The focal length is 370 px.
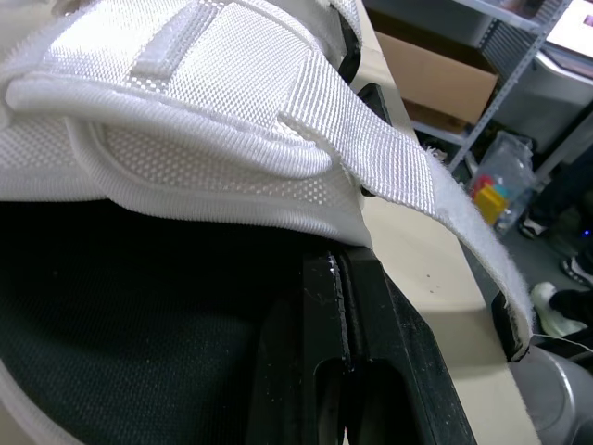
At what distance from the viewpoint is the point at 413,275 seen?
5.75 inches

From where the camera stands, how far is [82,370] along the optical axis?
73 millimetres

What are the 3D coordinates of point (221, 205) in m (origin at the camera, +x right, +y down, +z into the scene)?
(-0.015, -0.003, 0.071)

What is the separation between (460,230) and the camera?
0.087 m

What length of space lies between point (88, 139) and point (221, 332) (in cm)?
4.6

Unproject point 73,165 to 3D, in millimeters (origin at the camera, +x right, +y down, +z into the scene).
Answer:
(-42, -11, 68)

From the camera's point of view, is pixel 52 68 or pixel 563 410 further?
pixel 563 410

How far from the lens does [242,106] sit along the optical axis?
6.5cm

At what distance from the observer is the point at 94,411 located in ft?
0.230

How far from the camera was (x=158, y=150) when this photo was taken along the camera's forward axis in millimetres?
65

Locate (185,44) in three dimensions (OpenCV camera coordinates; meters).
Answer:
(-0.021, -0.033, 0.067)

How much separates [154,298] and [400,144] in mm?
66

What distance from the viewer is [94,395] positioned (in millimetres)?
71

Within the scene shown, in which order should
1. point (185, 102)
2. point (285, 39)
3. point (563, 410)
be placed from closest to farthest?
point (185, 102) < point (285, 39) < point (563, 410)

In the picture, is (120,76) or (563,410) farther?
(563,410)

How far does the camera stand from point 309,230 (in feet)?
0.257

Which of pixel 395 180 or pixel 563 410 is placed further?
pixel 563 410

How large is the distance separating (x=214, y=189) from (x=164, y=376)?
4.0cm

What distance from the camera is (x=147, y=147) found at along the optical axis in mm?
65

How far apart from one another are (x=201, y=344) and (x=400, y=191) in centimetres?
5.4

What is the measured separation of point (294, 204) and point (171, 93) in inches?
1.22

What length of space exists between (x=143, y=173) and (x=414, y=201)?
0.181 ft

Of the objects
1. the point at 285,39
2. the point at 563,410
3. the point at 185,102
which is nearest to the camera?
the point at 185,102
